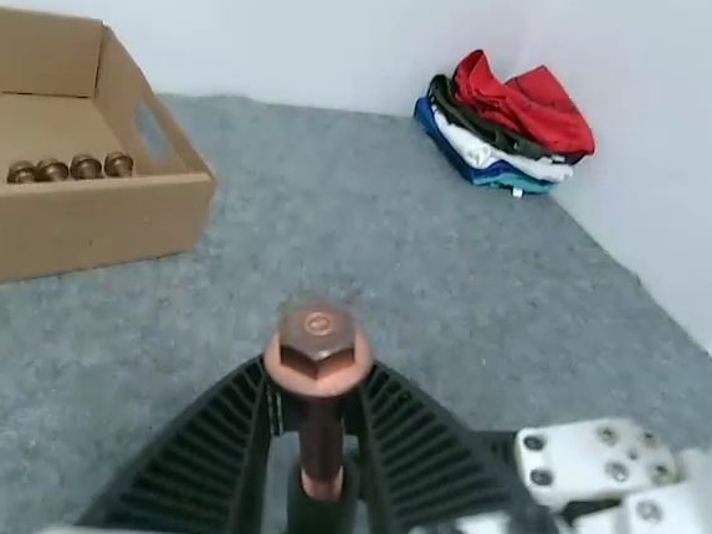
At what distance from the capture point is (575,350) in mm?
514

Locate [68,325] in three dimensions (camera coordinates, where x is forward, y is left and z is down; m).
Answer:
(0.311, 0.159, 0.033)

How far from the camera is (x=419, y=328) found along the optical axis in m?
0.439

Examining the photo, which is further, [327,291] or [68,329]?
[327,291]

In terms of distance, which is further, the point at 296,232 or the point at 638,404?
the point at 638,404

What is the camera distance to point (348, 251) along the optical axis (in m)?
0.469

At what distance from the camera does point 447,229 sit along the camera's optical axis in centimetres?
56.9

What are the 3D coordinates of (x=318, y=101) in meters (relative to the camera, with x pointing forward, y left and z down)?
(0.641, 0.043, -0.190)

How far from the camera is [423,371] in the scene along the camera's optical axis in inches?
16.04

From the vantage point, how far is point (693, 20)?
1.978ft

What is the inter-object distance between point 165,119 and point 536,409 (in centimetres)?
34.4

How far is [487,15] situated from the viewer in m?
0.683

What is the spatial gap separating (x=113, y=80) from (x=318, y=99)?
25.9cm

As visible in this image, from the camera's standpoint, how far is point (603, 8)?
676 mm

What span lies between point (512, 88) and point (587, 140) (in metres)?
0.115

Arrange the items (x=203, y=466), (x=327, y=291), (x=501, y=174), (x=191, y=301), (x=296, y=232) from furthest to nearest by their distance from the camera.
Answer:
(x=501, y=174) > (x=296, y=232) > (x=327, y=291) > (x=191, y=301) > (x=203, y=466)

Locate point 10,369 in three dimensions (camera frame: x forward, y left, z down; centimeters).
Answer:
(28.0, 17.3, 5.1)

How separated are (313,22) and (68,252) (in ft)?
1.179

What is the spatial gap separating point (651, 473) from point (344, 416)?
85 mm

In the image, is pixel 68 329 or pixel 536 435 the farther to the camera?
pixel 68 329

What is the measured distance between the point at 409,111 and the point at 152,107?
0.412m

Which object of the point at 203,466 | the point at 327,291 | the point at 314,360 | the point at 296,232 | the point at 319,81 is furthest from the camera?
the point at 319,81

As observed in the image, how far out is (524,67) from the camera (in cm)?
76.9
